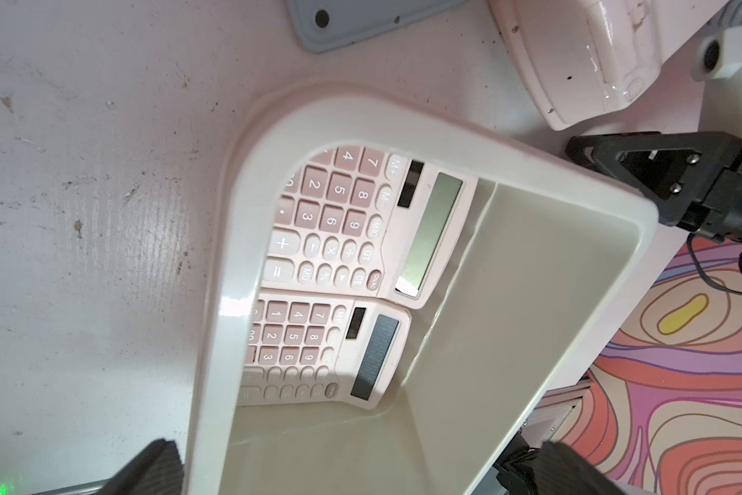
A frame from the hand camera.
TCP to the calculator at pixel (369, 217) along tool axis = 17.9 centimeters
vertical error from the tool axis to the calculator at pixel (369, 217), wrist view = 0.6 centimeters up
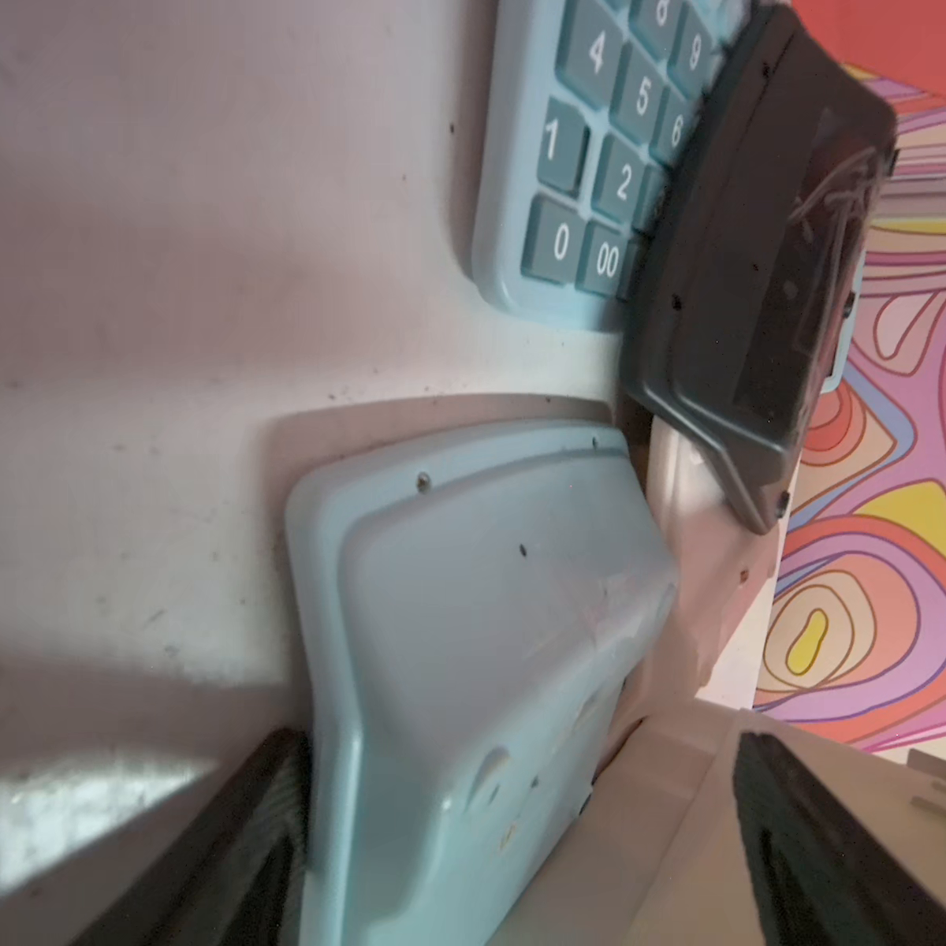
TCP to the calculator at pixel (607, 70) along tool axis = 7.0 centimeters
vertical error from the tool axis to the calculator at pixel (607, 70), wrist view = 10.7 centimeters up
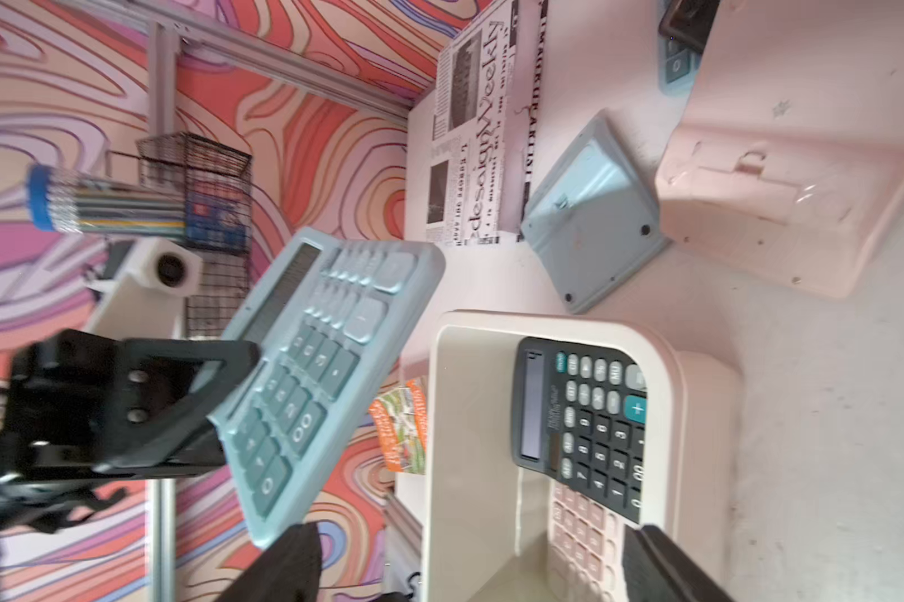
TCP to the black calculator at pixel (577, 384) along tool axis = 21.2 centimeters
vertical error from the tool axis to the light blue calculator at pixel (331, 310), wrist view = 1.6 centimeters up
